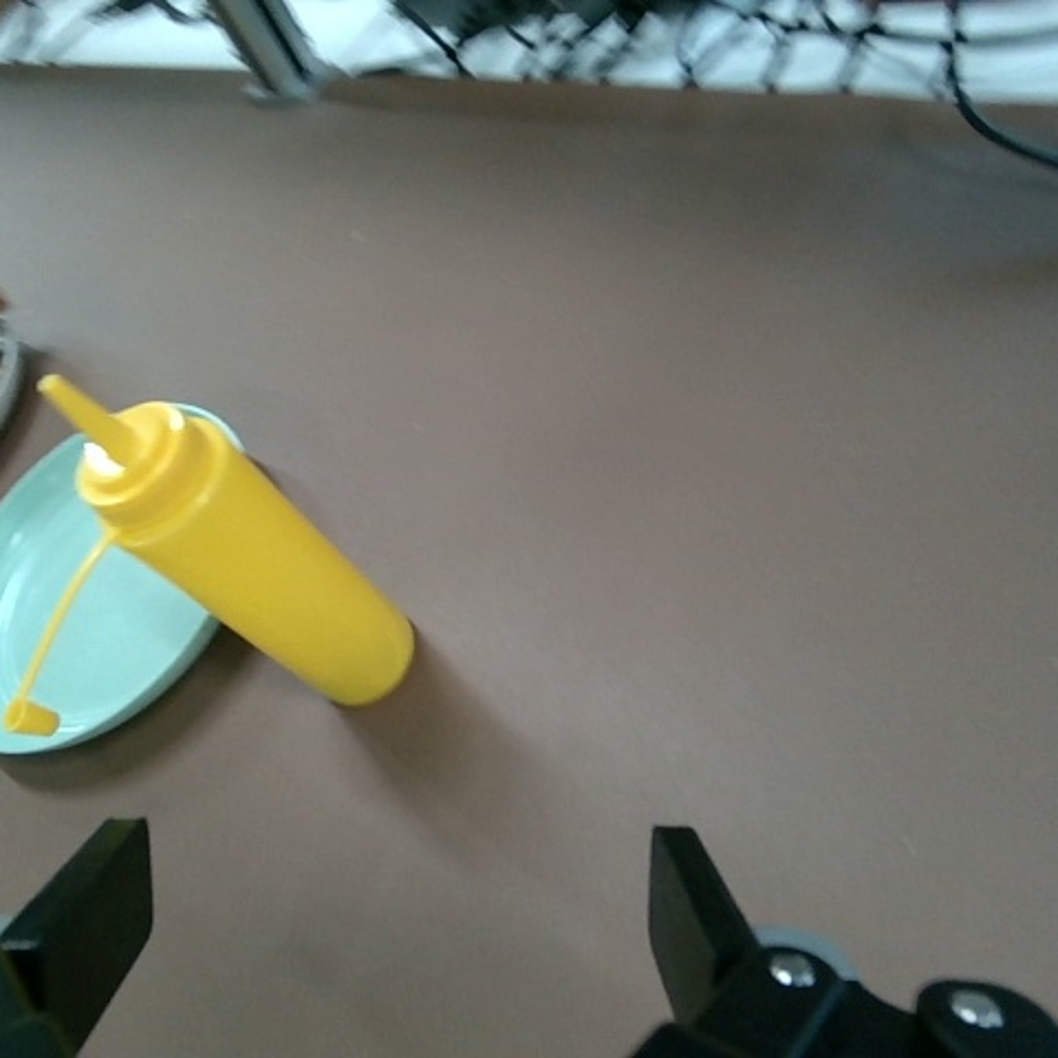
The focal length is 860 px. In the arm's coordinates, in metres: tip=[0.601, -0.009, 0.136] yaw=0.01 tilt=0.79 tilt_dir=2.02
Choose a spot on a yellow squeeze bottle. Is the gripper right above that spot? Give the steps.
Yellow squeeze bottle: at (177, 494)
Where the gripper would land: (598, 936)
Gap right in the image ≈ -0.071 m
Gap up in the image ≈ 0.102 m
Image right, in the arm's axes = (cos(yaw), sin(yaw)) = (cos(0.01), sin(0.01)) = (1.000, 0.010)
Image up, in the arm's axes = (-sin(yaw), cos(yaw)) = (-0.010, 1.000)
Move = gap right · image right + gap up · image up = -0.071 · (1.000, 0.010) + 0.102 · (-0.010, 1.000) = (-0.072, 0.101) m
Goal = tip + move = (0.601, -0.009) + (-0.072, 0.101) = (0.529, 0.092) m
Length of the move = √((-0.072)² + 0.101²) = 0.124 m
Lined up (within 0.02 m)? 0.124 ≥ 0.02, so no
